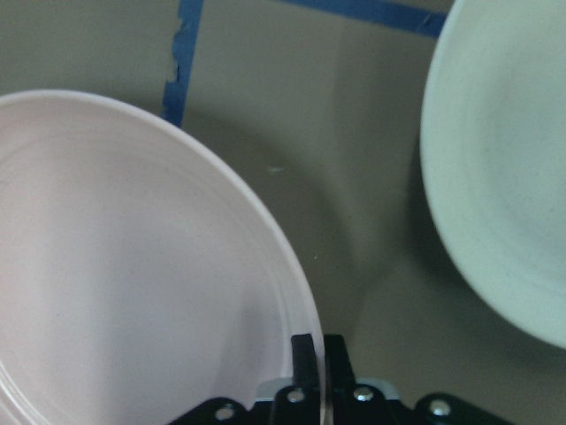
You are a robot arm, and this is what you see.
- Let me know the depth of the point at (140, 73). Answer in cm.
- ~21 cm.
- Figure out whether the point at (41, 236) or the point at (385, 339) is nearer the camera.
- The point at (41, 236).
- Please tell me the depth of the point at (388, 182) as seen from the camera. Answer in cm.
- ~21 cm.
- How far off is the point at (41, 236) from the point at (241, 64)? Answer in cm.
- ~12 cm.
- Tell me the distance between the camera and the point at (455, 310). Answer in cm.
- ~22 cm.
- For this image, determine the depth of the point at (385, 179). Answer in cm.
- ~21 cm.
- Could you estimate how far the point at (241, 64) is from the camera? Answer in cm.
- ~21 cm.
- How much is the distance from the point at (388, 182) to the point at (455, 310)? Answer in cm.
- ~8 cm.
